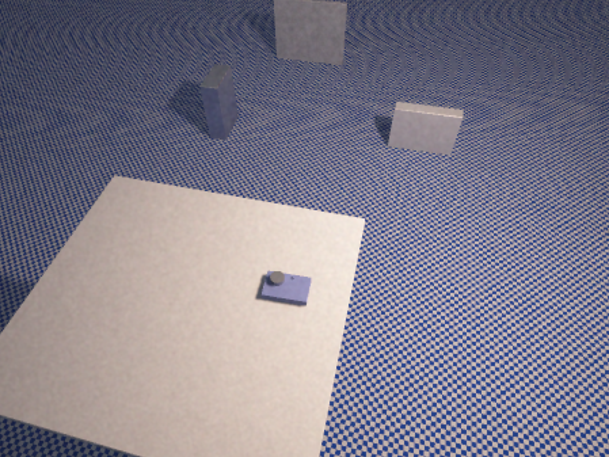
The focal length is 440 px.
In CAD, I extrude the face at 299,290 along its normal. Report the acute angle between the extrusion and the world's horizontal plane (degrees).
90°.
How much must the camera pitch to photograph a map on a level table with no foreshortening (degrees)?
39°.
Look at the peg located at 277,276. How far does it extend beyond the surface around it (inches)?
0.6 in.
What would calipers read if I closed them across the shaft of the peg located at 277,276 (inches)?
1.5 in.
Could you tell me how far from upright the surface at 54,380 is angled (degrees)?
90°.
